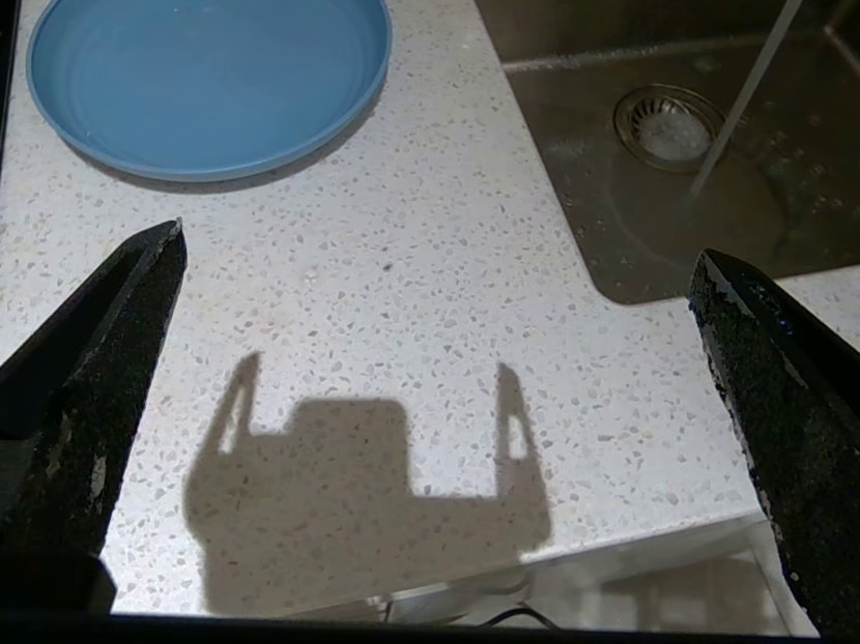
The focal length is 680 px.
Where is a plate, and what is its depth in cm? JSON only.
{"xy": [207, 49], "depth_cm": 40.2}
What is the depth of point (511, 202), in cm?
35.4
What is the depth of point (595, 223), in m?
0.645
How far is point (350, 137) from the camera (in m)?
0.374
